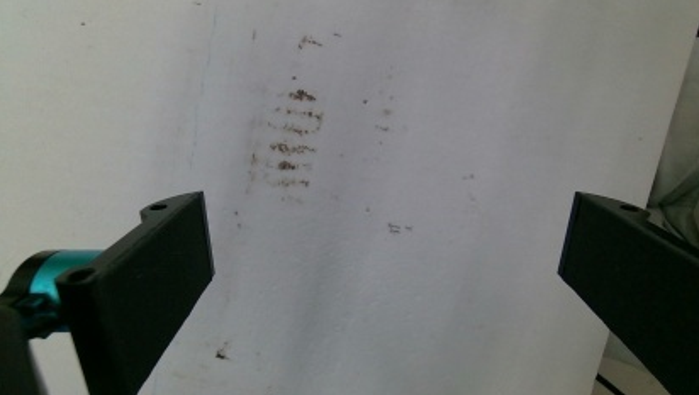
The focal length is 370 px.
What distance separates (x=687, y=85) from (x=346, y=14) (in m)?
0.359

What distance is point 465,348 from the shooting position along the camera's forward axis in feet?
0.818

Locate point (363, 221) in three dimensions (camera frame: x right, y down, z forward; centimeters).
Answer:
(0.9, 1.5, 23.9)

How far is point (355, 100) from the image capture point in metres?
0.232

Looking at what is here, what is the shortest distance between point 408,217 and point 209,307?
5.64 inches

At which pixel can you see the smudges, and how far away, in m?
[285,138], 0.233 m

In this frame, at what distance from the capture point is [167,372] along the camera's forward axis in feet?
0.812

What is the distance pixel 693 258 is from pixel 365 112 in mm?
188

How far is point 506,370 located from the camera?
25.2cm

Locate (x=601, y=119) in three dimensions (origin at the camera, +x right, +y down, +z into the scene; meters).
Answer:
(0.163, -0.051, 0.235)

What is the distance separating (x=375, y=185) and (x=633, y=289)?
6.64 inches

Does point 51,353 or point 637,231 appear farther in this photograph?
point 51,353

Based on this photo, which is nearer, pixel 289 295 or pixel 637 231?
pixel 637 231

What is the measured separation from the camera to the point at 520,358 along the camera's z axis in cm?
25.1

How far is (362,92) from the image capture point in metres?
0.231

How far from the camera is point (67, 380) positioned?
9.71 inches

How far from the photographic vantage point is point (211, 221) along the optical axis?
234 mm
